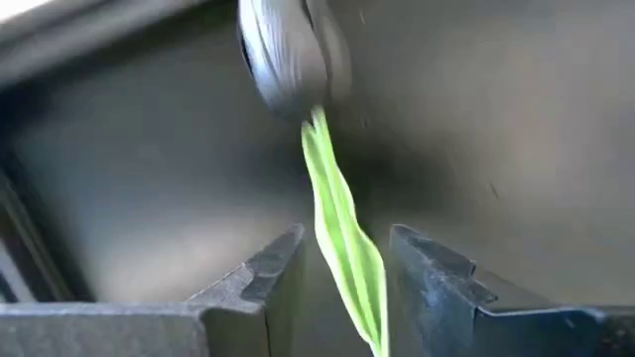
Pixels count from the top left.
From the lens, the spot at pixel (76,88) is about 128 millimetres away.
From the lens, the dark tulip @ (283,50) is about 95 millimetres away.
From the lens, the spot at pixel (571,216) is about 134 millimetres away.
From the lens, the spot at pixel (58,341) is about 36 millimetres away.
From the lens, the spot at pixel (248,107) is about 132 millimetres away.
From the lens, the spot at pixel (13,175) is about 142 millimetres away.
